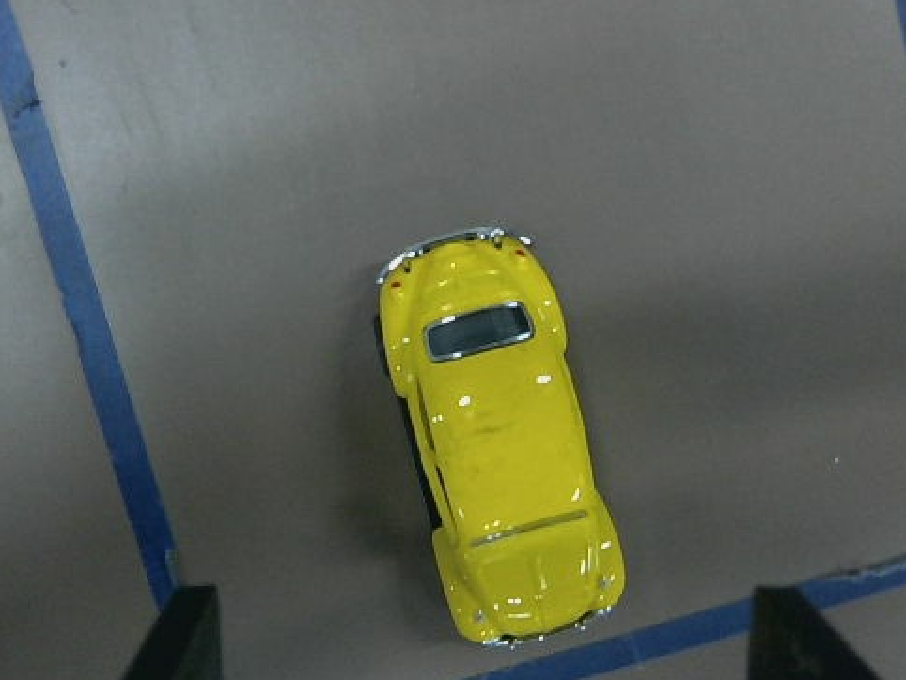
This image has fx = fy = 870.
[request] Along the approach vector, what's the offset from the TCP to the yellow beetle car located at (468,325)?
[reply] That'd be 5.1 centimeters.
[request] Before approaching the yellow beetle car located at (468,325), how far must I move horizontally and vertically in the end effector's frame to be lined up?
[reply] Move the gripper 0.2 centimeters to the right and 4.5 centimeters up.
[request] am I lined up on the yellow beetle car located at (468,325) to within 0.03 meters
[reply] no
